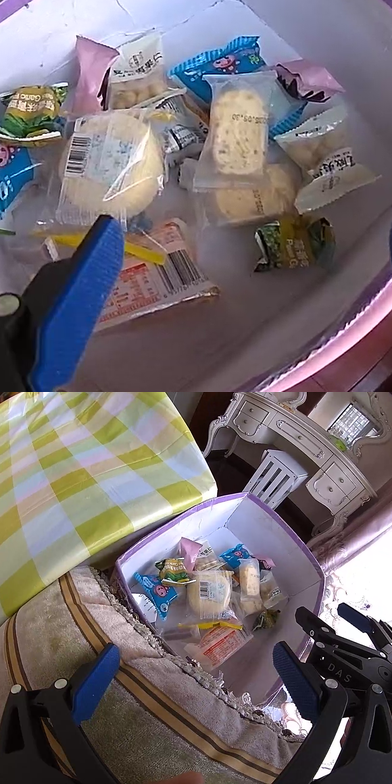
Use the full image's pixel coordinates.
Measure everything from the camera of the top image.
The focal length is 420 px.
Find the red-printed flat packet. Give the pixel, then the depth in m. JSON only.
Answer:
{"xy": [152, 280], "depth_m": 0.236}

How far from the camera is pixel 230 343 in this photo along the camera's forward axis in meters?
0.27

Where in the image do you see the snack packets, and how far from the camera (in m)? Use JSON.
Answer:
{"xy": [115, 172], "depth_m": 0.246}

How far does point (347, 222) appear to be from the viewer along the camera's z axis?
0.29m

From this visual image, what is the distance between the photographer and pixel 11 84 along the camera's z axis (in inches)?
11.06

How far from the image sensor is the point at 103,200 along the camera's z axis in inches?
9.48

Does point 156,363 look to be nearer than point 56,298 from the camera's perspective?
No

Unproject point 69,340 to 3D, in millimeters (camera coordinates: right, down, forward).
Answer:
(-27, 31, 82)

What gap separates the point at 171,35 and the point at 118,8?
65 millimetres

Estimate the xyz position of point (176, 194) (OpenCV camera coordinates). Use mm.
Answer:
(-14, -1, 297)

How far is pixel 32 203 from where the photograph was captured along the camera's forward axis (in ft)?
0.89

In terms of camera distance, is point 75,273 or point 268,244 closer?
point 75,273

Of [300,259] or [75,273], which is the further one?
[300,259]

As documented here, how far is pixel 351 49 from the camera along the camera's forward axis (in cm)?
28.1

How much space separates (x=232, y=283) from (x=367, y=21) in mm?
204

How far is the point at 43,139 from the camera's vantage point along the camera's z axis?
25.6 centimetres

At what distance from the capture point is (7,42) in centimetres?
24.7

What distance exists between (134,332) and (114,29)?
22.6 centimetres

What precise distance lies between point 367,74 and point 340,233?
12.1cm
